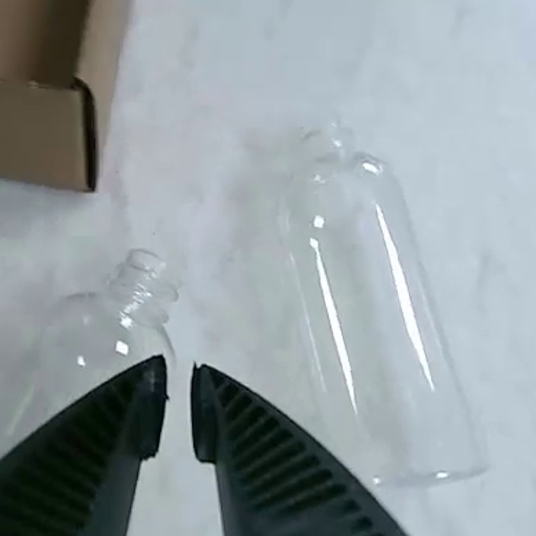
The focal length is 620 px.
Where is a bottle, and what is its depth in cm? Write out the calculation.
Location: (387, 386)
Opposite edges: (307, 134), (418, 482)
Size in the image = √((418 - 307)² + (482 - 134)²) = 365 px
Real size ≈ 12.1 cm
Distance = focal length × real size / size in the image = 620 × 12.1 / 365 = 20.6 cm
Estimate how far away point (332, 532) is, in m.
0.09
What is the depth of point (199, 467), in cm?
17.8
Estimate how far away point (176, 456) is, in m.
0.18
